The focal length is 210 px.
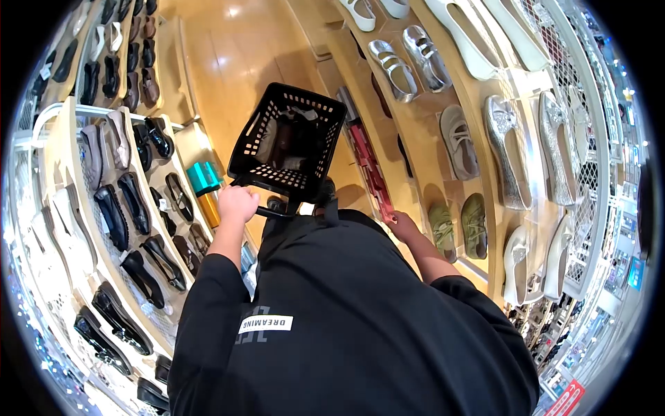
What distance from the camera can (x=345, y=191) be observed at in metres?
1.37

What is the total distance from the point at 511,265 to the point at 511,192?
186mm

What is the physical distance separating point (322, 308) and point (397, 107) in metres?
0.61

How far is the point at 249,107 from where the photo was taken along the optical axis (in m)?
1.22

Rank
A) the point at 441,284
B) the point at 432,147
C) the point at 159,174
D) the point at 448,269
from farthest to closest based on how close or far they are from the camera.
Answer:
the point at 159,174 > the point at 432,147 > the point at 448,269 > the point at 441,284

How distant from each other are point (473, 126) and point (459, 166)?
0.22m

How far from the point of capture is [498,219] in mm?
362

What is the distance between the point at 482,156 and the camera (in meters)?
0.34

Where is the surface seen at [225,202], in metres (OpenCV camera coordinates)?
(-0.267, -0.025, 0.504)

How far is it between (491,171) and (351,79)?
0.73 metres

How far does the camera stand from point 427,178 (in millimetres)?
659

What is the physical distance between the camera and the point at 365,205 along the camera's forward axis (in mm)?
1691

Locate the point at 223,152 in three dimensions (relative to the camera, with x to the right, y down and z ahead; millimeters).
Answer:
(-687, -388, 1235)

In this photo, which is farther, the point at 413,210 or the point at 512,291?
the point at 413,210

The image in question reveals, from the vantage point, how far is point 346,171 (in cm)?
135.7

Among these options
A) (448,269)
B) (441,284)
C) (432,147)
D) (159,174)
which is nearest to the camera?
(441,284)

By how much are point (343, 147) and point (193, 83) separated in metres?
1.19

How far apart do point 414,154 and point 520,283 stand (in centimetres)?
51.5

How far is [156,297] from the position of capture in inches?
21.44

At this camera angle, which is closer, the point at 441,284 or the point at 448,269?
the point at 441,284

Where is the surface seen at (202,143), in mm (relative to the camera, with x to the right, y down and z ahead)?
(-800, -431, 1138)

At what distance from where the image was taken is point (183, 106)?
41.37 inches

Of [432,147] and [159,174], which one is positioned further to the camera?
[159,174]
